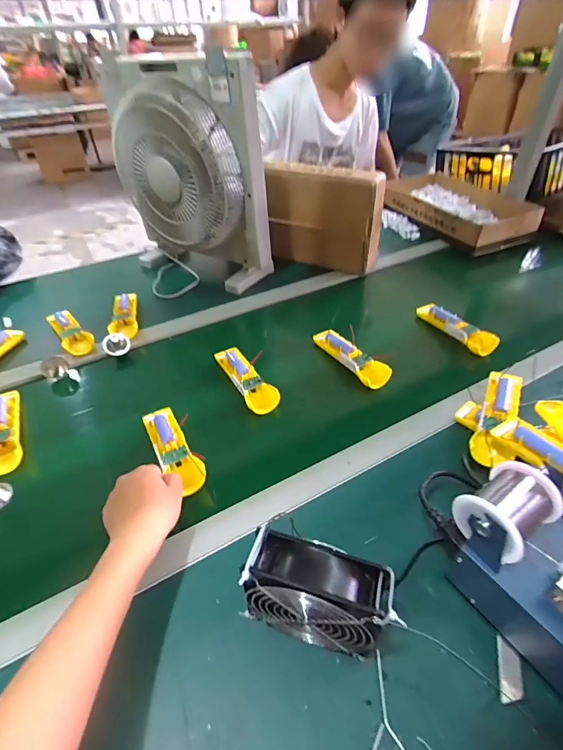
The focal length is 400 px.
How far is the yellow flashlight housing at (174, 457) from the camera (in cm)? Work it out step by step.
Endpoints: (150, 413), (198, 491)
Real size ≈ 12.6 cm
Size in pixels = sqrt((198 - 150)^2 + (491 - 413)^2) = 92 px
Depth = focal length * real size / size in pixels = 400 * 12.6 / 92 = 54.8 cm
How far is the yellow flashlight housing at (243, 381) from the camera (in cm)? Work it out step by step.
Endpoints: (217, 352), (274, 410)
Real size ≈ 13.7 cm
Size in pixels = sqrt((274 - 217)^2 + (410 - 352)^2) = 81 px
Depth = focal length * real size / size in pixels = 400 * 13.7 / 81 = 67.7 cm
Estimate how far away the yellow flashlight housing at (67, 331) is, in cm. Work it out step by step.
Endpoints: (60, 311), (85, 356)
Real size ≈ 10.0 cm
Size in pixels = sqrt((85 - 60)^2 + (356 - 311)^2) = 51 px
Depth = focal length * real size / size in pixels = 400 * 10.0 / 51 = 78.4 cm
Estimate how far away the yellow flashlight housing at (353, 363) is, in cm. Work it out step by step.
Endpoints: (313, 335), (387, 382)
Real size ≈ 15.5 cm
Size in pixels = sqrt((387 - 313)^2 + (382 - 335)^2) = 88 px
Depth = focal length * real size / size in pixels = 400 * 15.5 / 88 = 70.5 cm
